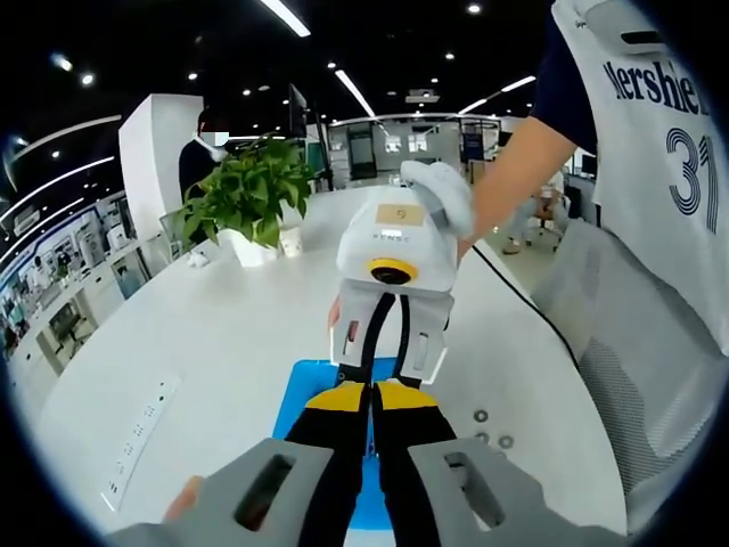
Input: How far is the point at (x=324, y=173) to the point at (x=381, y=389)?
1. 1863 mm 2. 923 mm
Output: 1
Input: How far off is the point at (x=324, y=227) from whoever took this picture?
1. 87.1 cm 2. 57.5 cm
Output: 1
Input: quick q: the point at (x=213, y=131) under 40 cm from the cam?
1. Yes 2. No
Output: 2
